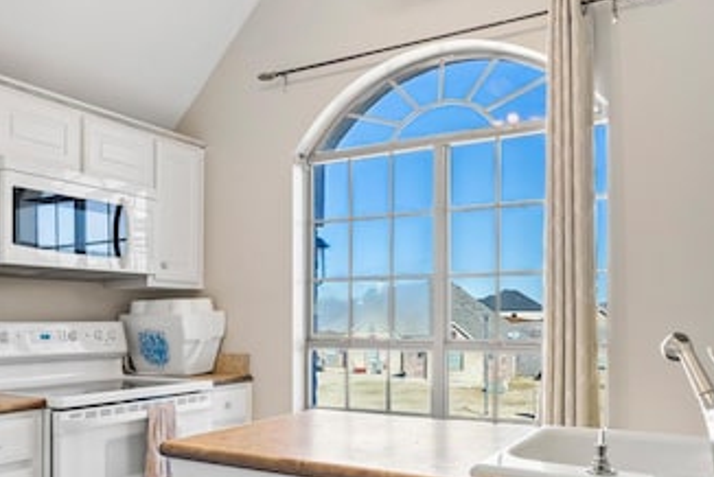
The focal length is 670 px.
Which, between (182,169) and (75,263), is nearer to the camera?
(75,263)

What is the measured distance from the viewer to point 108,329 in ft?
11.1

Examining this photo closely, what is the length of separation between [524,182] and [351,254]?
37.5 inches

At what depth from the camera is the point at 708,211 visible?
2498mm

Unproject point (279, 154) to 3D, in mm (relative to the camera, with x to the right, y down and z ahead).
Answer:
(-411, -425, 3557)

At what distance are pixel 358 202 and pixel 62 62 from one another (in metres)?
1.55

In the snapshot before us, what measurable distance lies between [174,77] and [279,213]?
37.3 inches

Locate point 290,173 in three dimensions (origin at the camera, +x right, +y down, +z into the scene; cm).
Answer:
(-35, -32, 352)

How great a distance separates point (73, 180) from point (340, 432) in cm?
201

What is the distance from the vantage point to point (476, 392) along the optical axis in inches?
123

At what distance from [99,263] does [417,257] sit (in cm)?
151

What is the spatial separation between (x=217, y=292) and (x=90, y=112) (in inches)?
43.4

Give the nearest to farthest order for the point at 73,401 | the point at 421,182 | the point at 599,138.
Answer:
the point at 73,401
the point at 599,138
the point at 421,182

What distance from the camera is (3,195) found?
8.82 ft

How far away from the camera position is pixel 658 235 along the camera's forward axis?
8.46ft

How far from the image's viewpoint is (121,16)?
325 cm

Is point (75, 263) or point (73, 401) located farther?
point (75, 263)

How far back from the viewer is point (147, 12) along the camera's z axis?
3331 millimetres

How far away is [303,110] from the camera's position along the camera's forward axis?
3516 mm

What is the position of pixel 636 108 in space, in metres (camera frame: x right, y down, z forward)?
(1.08, -0.49, 2.68)

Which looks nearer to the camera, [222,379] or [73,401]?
[73,401]

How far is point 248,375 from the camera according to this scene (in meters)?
3.43

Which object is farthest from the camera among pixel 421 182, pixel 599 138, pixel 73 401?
pixel 421 182
